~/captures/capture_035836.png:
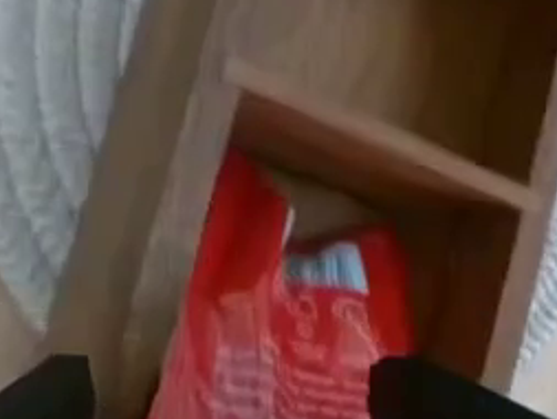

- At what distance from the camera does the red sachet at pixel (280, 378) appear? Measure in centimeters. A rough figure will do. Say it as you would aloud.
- thirteen centimetres
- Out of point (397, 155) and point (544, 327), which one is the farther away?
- point (544, 327)
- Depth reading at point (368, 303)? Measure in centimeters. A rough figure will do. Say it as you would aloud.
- fourteen centimetres
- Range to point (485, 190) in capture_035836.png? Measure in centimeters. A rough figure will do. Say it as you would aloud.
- fourteen centimetres
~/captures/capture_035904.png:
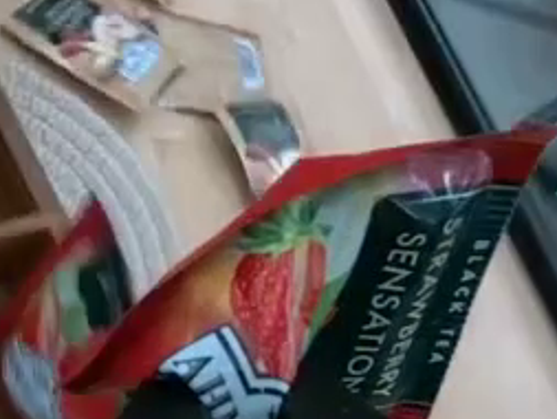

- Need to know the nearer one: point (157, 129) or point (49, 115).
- point (49, 115)
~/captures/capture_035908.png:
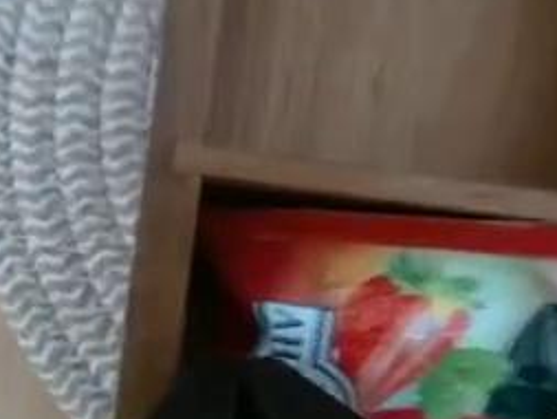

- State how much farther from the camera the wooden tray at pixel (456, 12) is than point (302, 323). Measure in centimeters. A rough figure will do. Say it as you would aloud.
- three centimetres
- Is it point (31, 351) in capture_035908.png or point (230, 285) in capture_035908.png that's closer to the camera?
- point (230, 285) in capture_035908.png
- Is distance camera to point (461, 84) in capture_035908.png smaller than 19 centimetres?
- yes
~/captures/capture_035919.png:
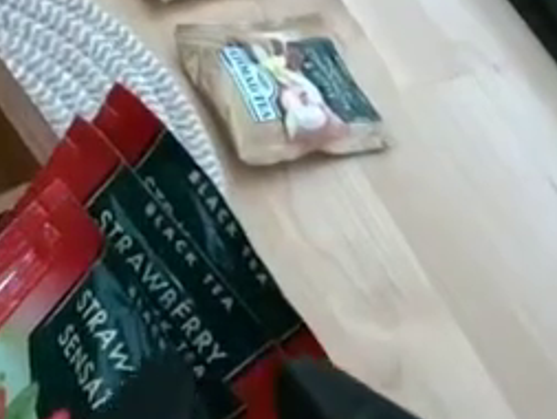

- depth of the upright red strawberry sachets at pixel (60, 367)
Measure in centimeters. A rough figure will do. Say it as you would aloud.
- thirteen centimetres
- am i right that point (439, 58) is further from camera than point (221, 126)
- yes
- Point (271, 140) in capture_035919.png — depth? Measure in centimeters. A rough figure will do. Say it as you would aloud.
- twenty-six centimetres
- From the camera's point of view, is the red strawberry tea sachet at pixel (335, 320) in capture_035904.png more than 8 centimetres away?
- yes
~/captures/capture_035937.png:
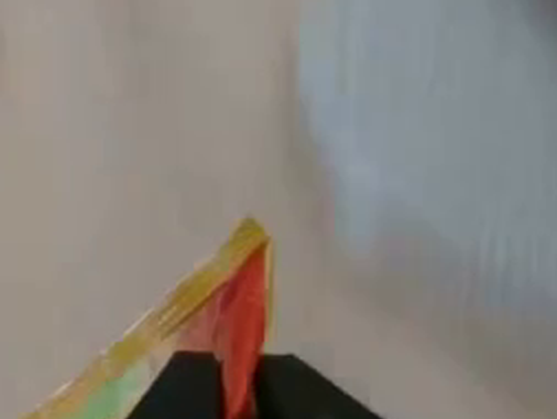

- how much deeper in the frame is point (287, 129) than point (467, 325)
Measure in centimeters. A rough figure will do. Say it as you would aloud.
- four centimetres
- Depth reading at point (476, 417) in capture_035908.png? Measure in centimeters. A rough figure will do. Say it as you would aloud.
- ten centimetres
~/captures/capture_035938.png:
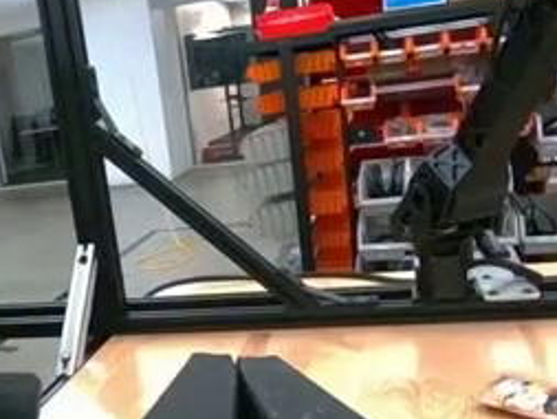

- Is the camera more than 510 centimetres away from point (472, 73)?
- no
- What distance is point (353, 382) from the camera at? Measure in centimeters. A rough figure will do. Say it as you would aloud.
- sixty-one centimetres
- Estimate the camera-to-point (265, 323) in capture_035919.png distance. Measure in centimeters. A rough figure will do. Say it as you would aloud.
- twelve centimetres
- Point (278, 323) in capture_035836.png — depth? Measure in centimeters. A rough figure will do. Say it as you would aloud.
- thirteen centimetres
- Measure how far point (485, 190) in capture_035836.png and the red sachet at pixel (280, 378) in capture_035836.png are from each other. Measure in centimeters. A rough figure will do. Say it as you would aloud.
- five centimetres
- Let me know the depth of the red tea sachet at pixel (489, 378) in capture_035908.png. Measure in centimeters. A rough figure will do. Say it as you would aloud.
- ten centimetres
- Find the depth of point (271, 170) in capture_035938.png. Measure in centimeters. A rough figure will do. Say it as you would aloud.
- two hundred eighty-eight centimetres
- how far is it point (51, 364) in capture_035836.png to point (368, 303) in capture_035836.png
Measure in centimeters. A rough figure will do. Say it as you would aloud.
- seven centimetres
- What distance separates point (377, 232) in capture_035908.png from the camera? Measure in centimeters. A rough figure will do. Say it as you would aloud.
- ten centimetres
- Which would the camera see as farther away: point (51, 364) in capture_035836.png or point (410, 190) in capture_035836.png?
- point (410, 190) in capture_035836.png
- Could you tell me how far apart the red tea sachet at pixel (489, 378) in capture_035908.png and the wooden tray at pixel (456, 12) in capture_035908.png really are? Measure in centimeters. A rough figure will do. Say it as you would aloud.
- six centimetres
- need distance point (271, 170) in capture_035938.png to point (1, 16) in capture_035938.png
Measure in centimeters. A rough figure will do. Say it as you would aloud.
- two hundred fifty-five centimetres
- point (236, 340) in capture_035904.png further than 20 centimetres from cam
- no
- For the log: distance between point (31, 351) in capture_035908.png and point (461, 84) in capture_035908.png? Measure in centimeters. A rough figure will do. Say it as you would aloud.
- ten centimetres
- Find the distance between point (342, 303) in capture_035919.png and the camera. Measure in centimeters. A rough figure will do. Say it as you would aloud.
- twenty-four centimetres
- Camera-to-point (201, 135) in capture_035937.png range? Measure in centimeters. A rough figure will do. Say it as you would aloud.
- twenty-two centimetres
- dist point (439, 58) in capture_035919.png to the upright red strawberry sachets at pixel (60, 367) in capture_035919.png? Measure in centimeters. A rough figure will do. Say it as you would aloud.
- twenty-six centimetres
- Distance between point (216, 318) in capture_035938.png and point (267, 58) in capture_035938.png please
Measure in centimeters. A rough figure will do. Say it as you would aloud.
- two hundred ten centimetres
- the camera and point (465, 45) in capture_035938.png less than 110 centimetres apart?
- no
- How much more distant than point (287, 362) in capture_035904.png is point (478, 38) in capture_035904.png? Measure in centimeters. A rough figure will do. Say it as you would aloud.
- two hundred sixty-eight centimetres
